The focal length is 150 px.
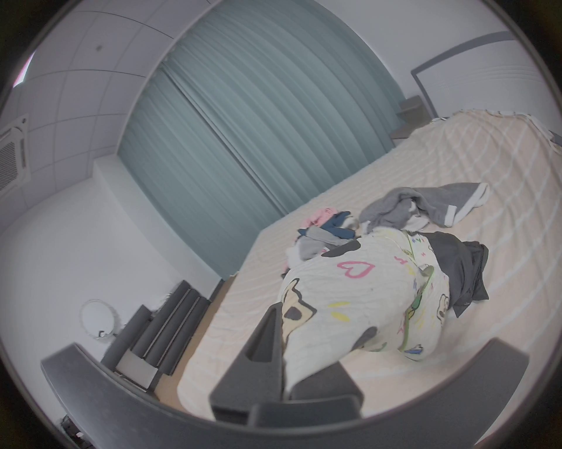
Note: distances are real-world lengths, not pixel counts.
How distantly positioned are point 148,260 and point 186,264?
610 millimetres

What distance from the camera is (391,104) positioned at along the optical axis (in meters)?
1.016

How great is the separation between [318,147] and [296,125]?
0.296 meters

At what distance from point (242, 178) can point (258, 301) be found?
1304 millimetres

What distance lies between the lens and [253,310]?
0.603m

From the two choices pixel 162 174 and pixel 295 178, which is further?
pixel 162 174

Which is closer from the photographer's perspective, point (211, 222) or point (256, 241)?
point (256, 241)

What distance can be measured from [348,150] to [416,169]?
2.787 ft

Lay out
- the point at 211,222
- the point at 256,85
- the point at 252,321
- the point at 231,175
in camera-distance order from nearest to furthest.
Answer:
the point at 252,321, the point at 256,85, the point at 231,175, the point at 211,222

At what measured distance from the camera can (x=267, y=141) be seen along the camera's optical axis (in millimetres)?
1361

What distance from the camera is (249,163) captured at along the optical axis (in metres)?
1.484

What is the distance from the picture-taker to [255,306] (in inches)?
24.59

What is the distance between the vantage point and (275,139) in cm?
134.5

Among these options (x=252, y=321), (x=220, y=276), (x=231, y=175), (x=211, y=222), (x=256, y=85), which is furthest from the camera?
(x=220, y=276)

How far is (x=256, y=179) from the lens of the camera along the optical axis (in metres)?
1.539

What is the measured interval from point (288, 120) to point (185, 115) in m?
1.181

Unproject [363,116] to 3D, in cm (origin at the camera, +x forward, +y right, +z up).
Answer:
(110.9, 77.0, 100.1)

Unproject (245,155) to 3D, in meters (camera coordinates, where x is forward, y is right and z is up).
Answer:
(1.445, -0.360, 0.714)

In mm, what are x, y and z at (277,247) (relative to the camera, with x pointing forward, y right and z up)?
(996, -24, -146)

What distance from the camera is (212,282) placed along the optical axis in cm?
225.0

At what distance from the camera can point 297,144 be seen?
1.340 metres

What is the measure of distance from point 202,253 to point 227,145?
166.2cm

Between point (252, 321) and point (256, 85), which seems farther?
point (256, 85)
